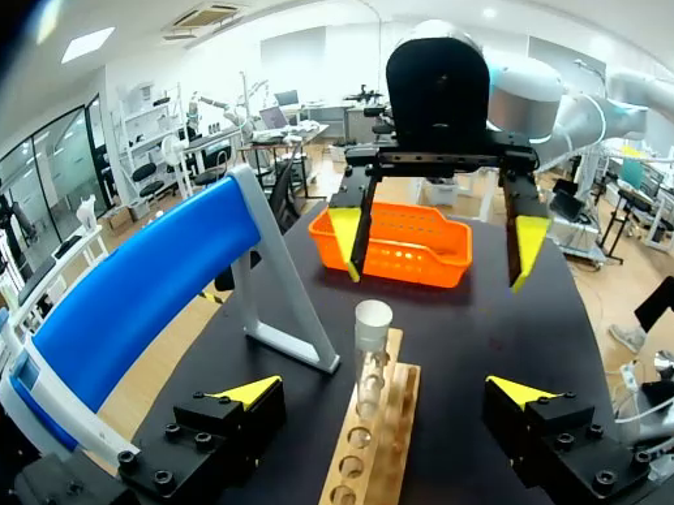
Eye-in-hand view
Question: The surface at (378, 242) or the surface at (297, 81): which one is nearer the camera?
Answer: surface at (378, 242)

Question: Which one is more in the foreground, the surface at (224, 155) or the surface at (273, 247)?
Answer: surface at (273, 247)

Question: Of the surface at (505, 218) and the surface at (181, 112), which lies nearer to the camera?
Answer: surface at (505, 218)

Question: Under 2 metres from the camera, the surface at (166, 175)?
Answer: no

